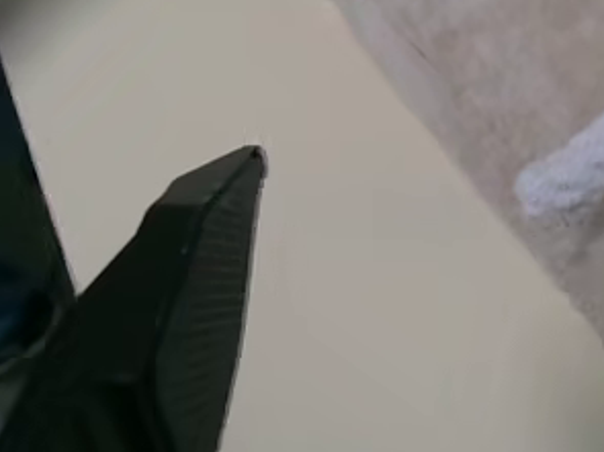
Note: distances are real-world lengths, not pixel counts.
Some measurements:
The spot at (84,442) is how far from the spot at (512,187)?
Answer:
I'd say 205 millimeters.
Work out how far the spot at (519,195) is from the camera's viewpoint.
Answer:
Estimated at 256 millimeters.
Note to self: check how much farther the spot at (510,62) is from the camera than the spot at (56,420).
Answer:
Close to 196 millimeters.
From the camera, how far is the spot at (37,422)?
Answer:
Estimated at 79 millimeters.
Is the spot at (512,187) or is the spot at (84,442) the farther one from the camera?
Answer:
It would be the spot at (512,187).
distance camera the spot at (502,17)
Answer:
281 millimeters or so.
